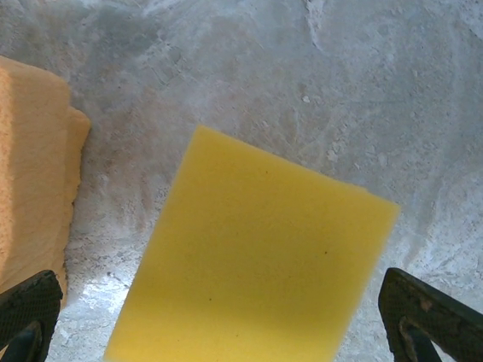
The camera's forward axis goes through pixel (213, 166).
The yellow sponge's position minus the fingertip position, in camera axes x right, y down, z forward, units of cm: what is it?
(1.1, -0.5, 1.0)

